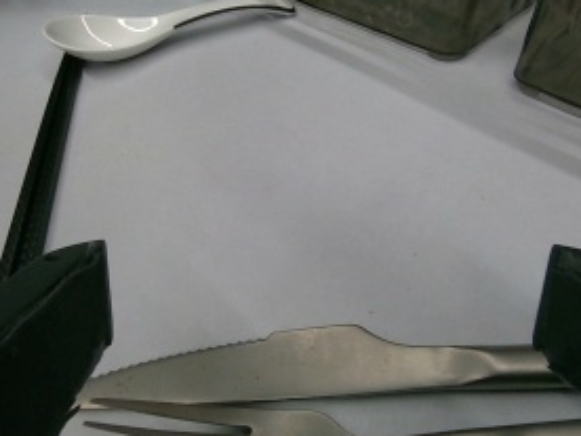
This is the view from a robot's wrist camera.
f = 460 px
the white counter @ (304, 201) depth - 0.17 metres.
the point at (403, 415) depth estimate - 0.12 metres.
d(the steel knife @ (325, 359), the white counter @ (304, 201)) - 0.06 metres.
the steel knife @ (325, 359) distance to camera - 0.13 metres.
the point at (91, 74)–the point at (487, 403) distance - 0.24 metres.
